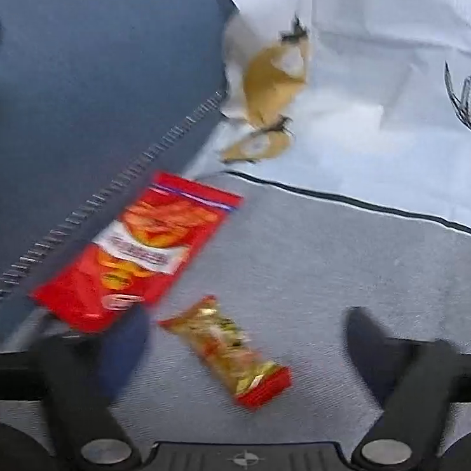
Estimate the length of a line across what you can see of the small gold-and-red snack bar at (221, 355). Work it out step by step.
Real span ≈ 2.3 cm
Opposite edges: (208, 368), (244, 334)
Span in the image = √((244 - 208)² + (368 - 334)²) = 50 px
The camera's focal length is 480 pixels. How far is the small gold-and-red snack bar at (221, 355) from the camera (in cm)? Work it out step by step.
Depth = focal length · real span / span in the image = 480 · 2.3 / 50 = 22.1 cm
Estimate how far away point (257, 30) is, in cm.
34.8
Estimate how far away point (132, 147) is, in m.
0.28
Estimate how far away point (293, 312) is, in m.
0.24
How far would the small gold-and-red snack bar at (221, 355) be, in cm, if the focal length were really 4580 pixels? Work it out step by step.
Depth = focal length · real span / span in the image = 4580 · 2.3 / 50 = 210.7 cm
